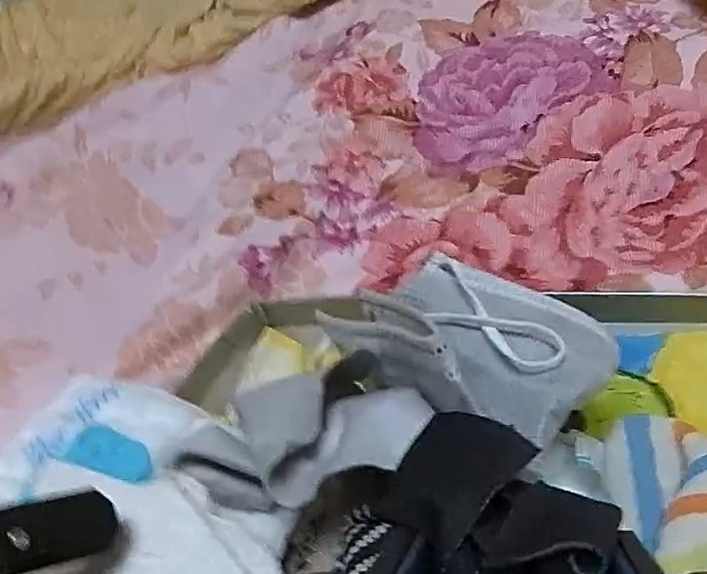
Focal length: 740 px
**Question:** How far does the camera sit from pixel (386, 454)?
**Answer:** 0.178 meters.

**Question:** How far does the camera sit from the grey rag near (285, 441)?
**Answer:** 0.204 meters.

**Question:** How far does the camera sit from the pink flowered cover near (576, 155)?
**Answer:** 0.435 meters.

**Question:** How far does the camera sit from the dark cloth near (496, 506)?
**Answer:** 0.141 meters.

**Question:** How far does the camera sit from pixel (92, 306)?
**Answer:** 0.401 meters.

